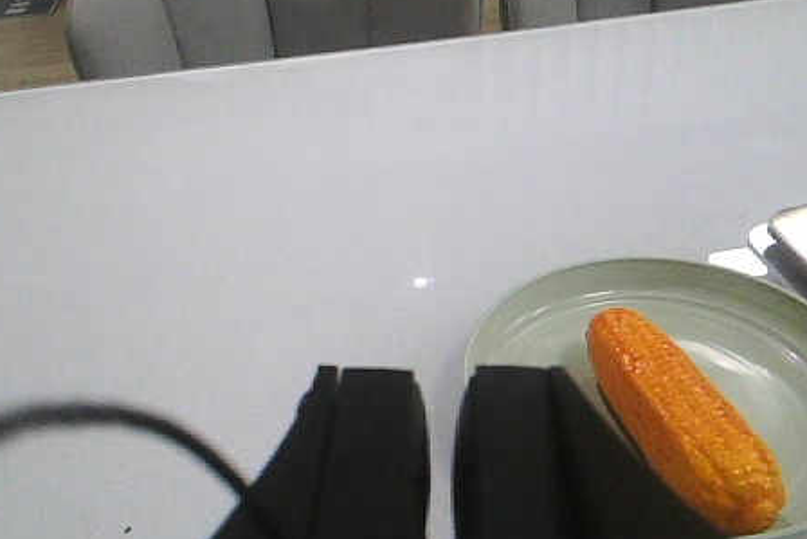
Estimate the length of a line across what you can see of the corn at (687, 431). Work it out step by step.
Actual size ≈ 13.0 cm
Edge pixels: (589, 324), (772, 523)
Apparent size = √((772 − 589)² + (523 − 324)²) = 270 px
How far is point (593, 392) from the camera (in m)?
0.451
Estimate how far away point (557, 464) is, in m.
0.097
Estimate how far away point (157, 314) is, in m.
0.542
